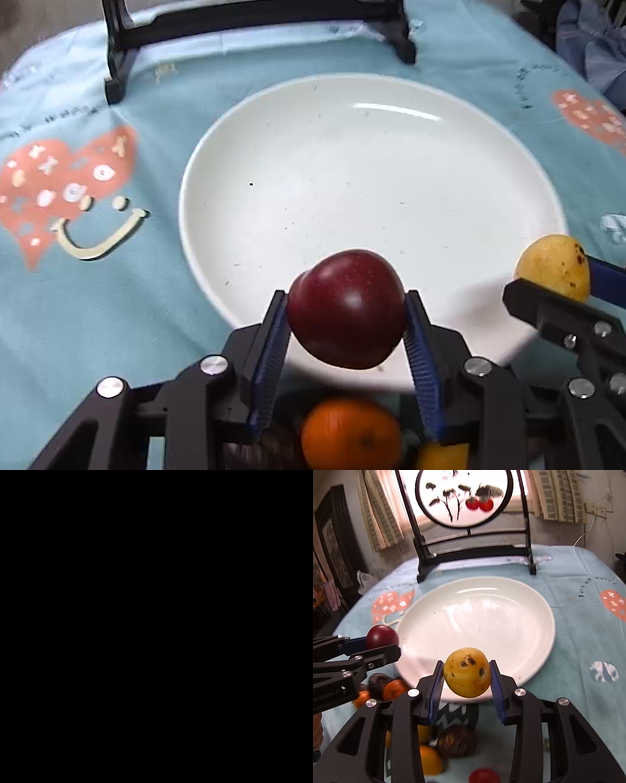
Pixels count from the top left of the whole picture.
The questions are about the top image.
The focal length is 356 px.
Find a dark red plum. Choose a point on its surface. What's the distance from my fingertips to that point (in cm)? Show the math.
Where the fingertips would meet: pixel (343, 300), depth ~ 13.1 cm
Dark red plum: pixel (346, 308), depth ~ 9.7 cm
Forward = object depth - fingertip depth = 9.7 - 13.1 = -3.4 cm
Right of the fingertips ~ 0.1 cm
Down from the fingertips ~ -0.7 cm
Total distance = sqrt(forward**2 + right**2 + down**2) = sqrt((-3.4)**2 + 0.1**2 + (-0.7)**2) = 3.5 cm
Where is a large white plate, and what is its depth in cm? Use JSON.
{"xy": [374, 165], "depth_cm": 26.9}
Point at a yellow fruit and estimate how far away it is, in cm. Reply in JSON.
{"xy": [554, 263], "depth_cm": 12.8}
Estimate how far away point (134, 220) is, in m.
0.216
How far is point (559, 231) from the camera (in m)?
0.209
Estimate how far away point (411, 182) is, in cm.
26.2
